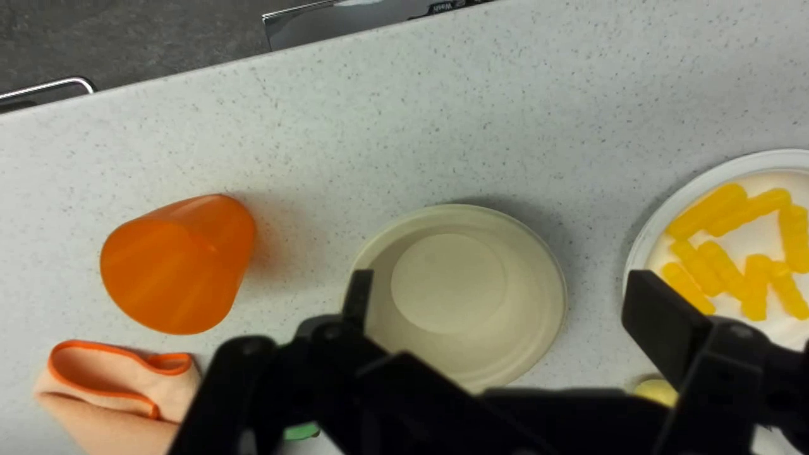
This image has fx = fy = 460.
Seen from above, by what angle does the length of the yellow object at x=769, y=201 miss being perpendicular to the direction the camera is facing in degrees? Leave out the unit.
28
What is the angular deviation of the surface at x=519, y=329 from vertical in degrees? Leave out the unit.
46
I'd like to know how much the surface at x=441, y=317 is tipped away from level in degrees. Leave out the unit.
1
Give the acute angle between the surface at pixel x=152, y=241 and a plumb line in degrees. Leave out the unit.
87
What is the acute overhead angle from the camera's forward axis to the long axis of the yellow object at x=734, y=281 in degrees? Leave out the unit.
48
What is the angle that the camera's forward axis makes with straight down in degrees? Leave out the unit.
22
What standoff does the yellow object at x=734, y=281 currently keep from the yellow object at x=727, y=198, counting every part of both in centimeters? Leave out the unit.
1.5
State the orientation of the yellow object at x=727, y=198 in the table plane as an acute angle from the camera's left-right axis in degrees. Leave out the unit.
38
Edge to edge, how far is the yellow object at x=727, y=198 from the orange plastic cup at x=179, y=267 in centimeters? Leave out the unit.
28.4
